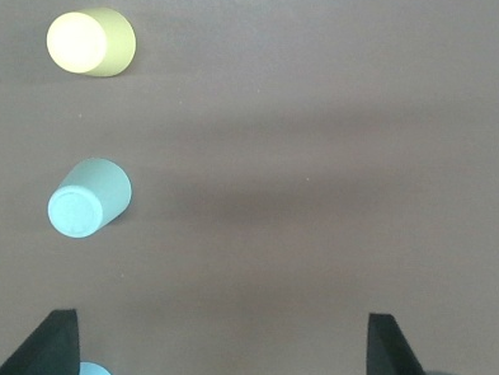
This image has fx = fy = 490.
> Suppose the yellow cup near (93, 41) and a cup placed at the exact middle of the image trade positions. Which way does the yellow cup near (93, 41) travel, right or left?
right
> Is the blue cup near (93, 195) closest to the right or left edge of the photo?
left
